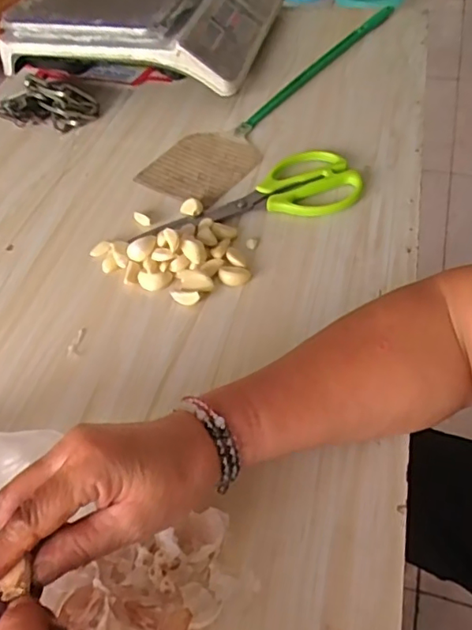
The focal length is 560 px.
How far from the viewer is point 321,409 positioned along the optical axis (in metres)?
0.353

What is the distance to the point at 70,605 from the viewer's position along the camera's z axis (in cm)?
34.2

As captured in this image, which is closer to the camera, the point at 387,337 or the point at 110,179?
the point at 387,337

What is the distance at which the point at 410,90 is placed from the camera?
0.693m

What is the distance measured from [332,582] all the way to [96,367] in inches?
9.42

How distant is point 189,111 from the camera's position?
707 mm

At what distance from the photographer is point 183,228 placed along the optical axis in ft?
1.773

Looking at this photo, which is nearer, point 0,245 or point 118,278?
point 118,278

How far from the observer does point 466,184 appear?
160.3cm

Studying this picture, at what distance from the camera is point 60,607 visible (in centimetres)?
34.0

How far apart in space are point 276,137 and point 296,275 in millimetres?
243

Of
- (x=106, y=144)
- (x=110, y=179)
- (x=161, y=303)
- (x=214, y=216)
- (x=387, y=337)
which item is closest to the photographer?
(x=387, y=337)

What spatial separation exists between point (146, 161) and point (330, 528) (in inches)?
18.27

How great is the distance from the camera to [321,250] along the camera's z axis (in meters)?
0.525

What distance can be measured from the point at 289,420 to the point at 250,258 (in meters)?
0.211

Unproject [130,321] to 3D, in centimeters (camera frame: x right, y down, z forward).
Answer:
(-9.2, 0.5, 49.0)

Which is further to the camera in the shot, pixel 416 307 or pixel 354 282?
pixel 354 282

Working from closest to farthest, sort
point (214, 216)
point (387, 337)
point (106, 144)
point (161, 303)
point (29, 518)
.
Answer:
point (29, 518) → point (387, 337) → point (161, 303) → point (214, 216) → point (106, 144)

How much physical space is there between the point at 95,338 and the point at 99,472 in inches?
8.22

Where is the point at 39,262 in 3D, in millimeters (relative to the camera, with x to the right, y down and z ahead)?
(-193, -52, 546)

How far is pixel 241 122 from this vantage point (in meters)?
0.673

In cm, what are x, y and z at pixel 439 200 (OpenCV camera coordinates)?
(60.2, -33.9, 162.0)

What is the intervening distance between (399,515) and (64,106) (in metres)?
0.603
